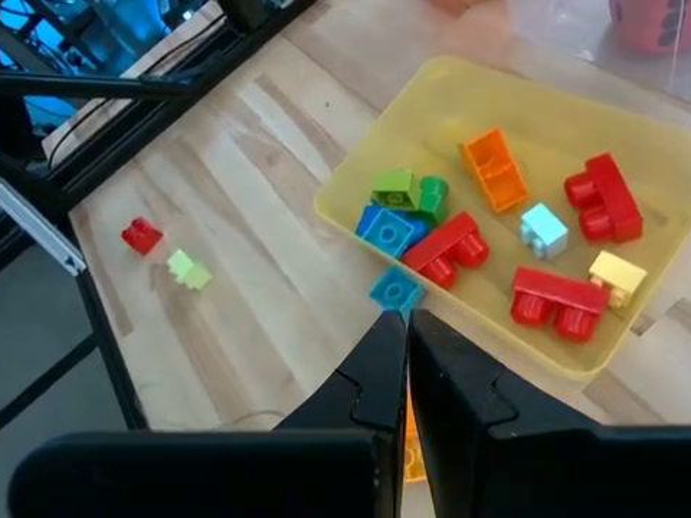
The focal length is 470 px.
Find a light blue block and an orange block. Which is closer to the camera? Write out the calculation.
Light blue block: at (542, 230), depth: about 35.5 cm
Orange block: at (491, 164), depth: about 39.4 cm
Compare the depths: 35.5 < 39.4
Answer: light blue block
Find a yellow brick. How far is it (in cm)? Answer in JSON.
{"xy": [616, 274], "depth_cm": 32.1}
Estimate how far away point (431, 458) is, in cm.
8.8
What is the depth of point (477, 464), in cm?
6.3
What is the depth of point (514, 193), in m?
0.40
